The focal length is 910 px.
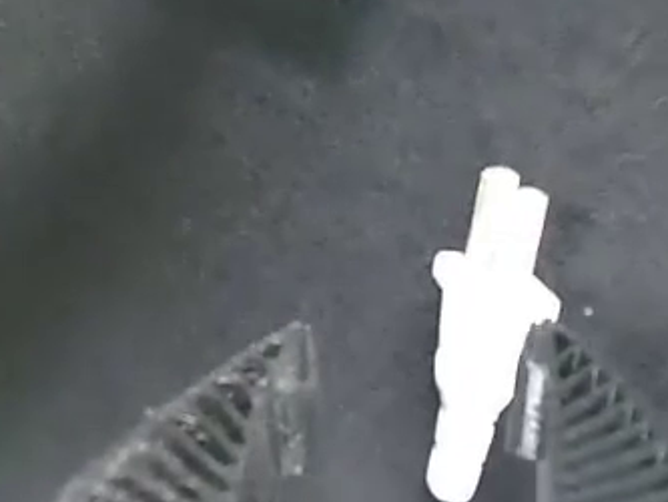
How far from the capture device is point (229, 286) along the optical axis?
15.2 cm

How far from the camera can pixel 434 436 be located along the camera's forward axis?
156mm

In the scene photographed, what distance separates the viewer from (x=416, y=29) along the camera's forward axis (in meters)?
0.143

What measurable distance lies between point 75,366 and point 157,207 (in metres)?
0.031

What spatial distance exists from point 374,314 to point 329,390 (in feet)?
0.050

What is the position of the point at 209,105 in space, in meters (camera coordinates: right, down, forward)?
(-0.020, -0.023, 0.147)

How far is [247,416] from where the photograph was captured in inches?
4.30

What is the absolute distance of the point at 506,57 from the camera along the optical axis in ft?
0.471

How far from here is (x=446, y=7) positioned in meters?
0.142

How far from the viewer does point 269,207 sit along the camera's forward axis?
150 mm

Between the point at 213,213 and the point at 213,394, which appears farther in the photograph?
the point at 213,213

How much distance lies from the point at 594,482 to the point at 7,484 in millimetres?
106

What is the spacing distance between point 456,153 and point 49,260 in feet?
0.226

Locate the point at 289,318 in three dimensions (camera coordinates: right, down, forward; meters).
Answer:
(-0.007, 0.011, 0.153)

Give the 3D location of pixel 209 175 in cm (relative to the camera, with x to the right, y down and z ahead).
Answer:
(-2.0, -1.2, 14.9)

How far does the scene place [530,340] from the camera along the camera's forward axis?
0.135 m

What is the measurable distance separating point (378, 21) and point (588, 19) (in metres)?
0.033

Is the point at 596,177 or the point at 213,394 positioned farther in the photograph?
the point at 596,177

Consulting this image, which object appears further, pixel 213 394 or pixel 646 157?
pixel 646 157

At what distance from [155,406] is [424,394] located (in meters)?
0.046

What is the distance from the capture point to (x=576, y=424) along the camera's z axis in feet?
0.354
